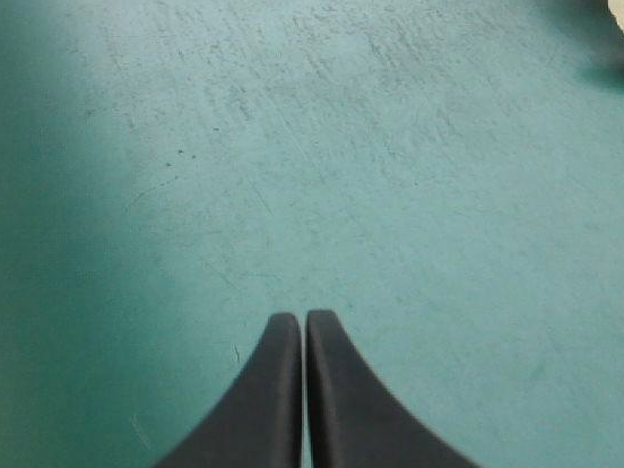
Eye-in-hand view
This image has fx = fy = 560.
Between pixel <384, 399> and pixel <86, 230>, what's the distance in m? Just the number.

0.283

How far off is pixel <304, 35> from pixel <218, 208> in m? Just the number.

0.175

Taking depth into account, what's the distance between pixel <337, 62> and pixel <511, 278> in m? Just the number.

0.203

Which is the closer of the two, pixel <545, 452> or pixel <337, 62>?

pixel <545, 452>

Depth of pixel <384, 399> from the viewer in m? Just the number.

0.084

